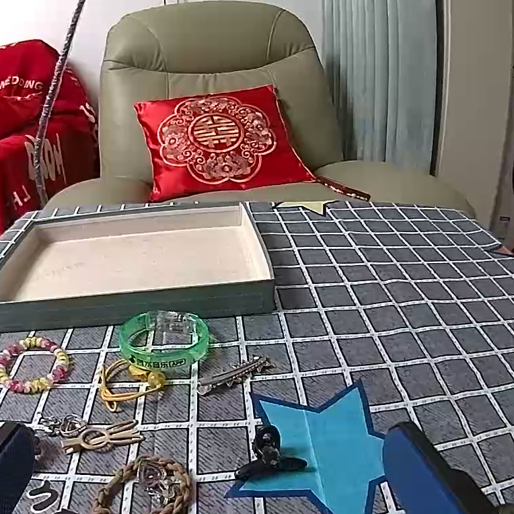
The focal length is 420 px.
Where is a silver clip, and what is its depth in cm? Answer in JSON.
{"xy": [257, 364], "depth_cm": 31.9}
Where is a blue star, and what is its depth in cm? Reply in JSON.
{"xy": [339, 445], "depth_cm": 25.3}
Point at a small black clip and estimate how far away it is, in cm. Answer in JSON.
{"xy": [268, 461], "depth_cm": 23.2}
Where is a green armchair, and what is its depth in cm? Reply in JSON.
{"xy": [175, 51], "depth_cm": 114.3}
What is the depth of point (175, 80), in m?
1.170
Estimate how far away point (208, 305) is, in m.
0.371
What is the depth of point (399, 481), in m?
0.093
